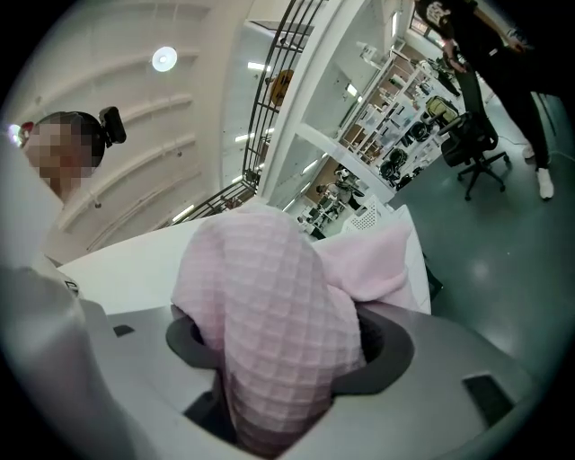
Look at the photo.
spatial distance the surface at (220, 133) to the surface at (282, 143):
8.1 ft
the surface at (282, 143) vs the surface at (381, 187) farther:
the surface at (282, 143)
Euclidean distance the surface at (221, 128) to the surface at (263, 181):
7.5 ft
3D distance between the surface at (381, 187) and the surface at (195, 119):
19.4 ft
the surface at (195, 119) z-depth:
11.2 ft
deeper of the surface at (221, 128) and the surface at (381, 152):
the surface at (221, 128)
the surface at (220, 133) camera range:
11.8 ft
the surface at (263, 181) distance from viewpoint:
12.3 ft
